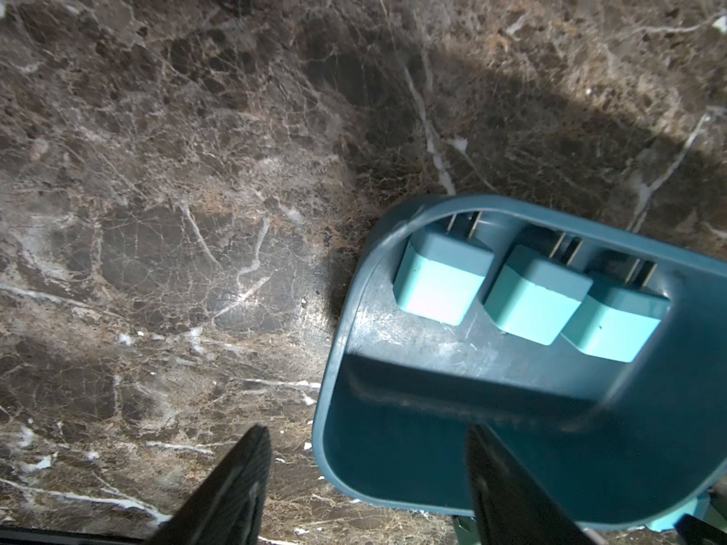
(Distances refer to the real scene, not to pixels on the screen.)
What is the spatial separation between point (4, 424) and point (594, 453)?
0.413m

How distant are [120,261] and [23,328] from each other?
0.077 metres

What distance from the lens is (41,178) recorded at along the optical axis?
15.6 cm

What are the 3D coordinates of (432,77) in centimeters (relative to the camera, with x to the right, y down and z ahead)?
(3.4, -9.1, 15.0)

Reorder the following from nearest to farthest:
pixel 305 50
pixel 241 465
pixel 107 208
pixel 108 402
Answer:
1. pixel 241 465
2. pixel 305 50
3. pixel 107 208
4. pixel 108 402

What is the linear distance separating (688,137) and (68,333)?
38.1 cm

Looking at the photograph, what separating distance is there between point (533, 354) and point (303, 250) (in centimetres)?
17.2

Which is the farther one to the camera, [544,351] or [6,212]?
[544,351]

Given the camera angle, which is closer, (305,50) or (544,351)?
(305,50)

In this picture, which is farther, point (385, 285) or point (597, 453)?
point (597, 453)

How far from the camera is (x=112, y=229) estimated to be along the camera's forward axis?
0.168 meters

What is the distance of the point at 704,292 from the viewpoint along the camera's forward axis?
18.5cm

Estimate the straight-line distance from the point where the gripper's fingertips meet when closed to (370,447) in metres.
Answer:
0.107

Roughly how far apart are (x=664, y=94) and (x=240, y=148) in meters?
0.227

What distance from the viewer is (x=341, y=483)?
0.165 metres

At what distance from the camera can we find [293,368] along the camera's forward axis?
0.689 feet

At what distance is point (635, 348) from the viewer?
0.592 ft

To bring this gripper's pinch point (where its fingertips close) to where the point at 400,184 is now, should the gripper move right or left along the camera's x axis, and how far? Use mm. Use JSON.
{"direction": "right", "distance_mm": 20}

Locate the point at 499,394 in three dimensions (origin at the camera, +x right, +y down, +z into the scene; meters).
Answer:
(0.100, 0.084, 0.226)

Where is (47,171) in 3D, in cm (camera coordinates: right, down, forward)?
(-16.1, -4.8, 15.5)

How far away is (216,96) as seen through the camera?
148 millimetres

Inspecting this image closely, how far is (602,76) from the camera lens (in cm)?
15.6

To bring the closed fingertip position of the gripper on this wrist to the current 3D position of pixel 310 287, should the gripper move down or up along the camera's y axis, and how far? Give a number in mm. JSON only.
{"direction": "up", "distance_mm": 40}

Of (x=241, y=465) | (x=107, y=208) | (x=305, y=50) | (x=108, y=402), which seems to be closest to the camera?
(x=241, y=465)

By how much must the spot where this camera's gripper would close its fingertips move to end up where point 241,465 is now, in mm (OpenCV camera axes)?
(-31, -4, -20)

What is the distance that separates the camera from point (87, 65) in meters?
0.140

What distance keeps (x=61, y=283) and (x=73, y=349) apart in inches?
1.69
